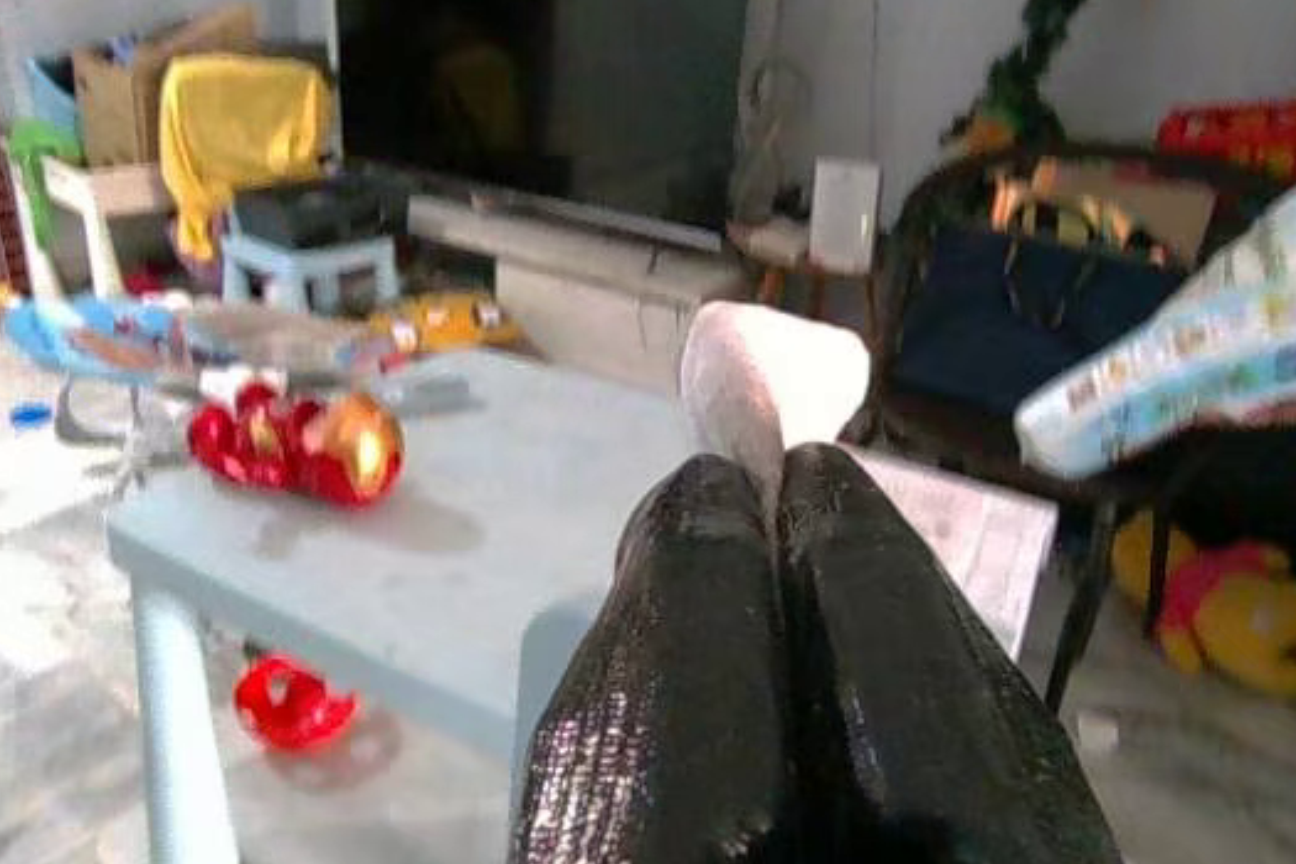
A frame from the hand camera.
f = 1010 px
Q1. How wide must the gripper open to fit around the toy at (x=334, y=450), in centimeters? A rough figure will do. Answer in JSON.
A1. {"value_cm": 8}

